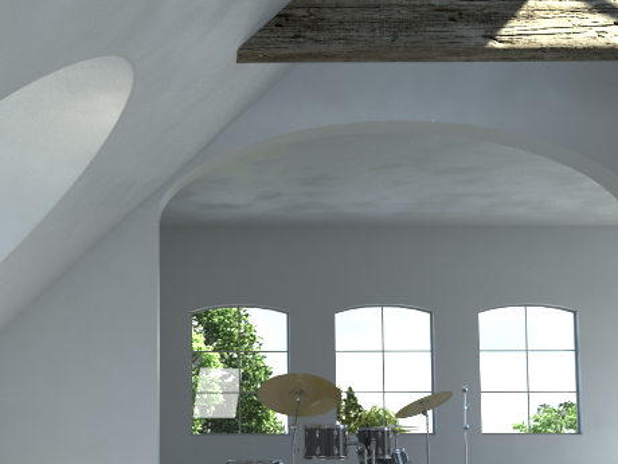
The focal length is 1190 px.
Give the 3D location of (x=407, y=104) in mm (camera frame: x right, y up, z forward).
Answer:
(522, 680, 6526)

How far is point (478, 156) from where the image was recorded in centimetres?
887

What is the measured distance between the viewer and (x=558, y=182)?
9.83 meters

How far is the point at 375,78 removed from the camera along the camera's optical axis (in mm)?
6537

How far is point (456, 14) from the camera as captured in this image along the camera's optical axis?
5.30 metres

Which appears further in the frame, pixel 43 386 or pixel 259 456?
pixel 259 456

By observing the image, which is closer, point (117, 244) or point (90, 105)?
point (90, 105)

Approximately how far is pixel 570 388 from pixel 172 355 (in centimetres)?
384

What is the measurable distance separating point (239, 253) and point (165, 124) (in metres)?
6.29

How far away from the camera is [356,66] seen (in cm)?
654

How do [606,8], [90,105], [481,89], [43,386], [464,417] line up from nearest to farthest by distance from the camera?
[90,105] → [606,8] → [43,386] → [481,89] → [464,417]

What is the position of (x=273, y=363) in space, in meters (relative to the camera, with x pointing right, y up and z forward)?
(-0.34, -1.27, 11.48)

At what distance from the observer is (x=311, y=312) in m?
11.5

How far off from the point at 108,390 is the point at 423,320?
595 cm

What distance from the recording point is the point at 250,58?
5.33m

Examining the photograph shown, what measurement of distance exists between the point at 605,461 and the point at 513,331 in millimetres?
1485

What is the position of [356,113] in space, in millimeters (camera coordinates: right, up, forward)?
(249, 631, 6496)

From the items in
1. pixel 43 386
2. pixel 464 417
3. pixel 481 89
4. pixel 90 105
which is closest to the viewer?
pixel 90 105

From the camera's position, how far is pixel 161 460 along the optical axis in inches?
438

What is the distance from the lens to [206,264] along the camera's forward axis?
37.7ft

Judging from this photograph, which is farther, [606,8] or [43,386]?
[43,386]

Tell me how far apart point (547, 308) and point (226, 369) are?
10.4 feet

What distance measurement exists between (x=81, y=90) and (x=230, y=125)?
6.72 feet
